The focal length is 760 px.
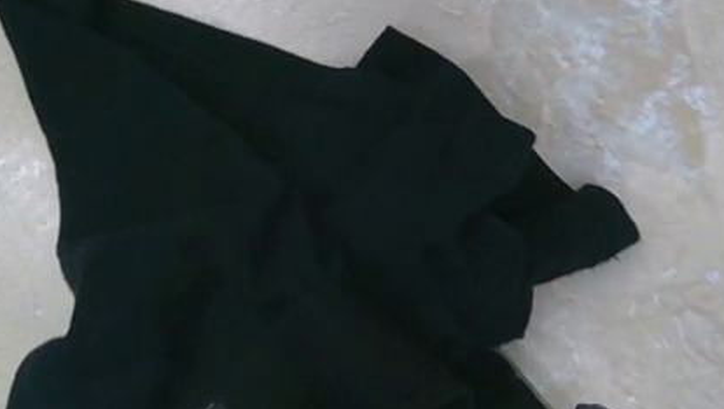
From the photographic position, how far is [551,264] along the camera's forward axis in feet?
0.759

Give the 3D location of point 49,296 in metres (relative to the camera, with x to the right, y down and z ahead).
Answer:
(-0.103, 0.031, 0.257)

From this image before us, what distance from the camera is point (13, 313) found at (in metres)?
0.259

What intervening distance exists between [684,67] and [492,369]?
113 mm

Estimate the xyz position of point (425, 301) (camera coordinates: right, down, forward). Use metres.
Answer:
(0.020, 0.030, 0.233)

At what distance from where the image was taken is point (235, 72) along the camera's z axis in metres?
0.243

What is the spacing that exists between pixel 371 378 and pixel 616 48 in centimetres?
12.7

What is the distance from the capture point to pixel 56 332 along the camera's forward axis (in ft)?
0.847

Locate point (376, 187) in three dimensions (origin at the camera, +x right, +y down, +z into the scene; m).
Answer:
(0.005, -0.005, 0.234)

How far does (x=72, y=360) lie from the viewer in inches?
9.14

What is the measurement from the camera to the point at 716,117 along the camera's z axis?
232 millimetres

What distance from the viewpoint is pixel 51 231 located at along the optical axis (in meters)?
0.256

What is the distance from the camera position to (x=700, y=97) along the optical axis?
0.232 metres

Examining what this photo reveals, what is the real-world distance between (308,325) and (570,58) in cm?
11.6

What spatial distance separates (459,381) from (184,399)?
0.277ft

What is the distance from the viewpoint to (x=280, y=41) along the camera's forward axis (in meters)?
0.244

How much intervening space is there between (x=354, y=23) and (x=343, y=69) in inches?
0.58
